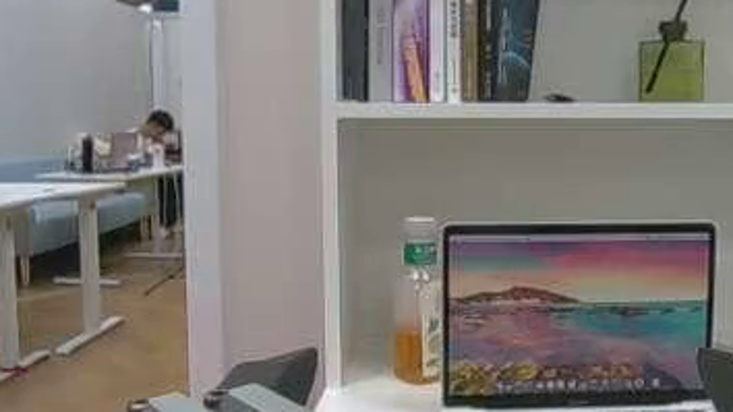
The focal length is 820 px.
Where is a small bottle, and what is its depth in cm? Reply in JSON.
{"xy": [419, 288], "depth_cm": 99.5}
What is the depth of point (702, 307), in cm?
89.9
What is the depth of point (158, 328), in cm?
410.0
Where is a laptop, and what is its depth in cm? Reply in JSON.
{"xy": [576, 326], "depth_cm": 89.3}
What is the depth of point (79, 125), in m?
6.356
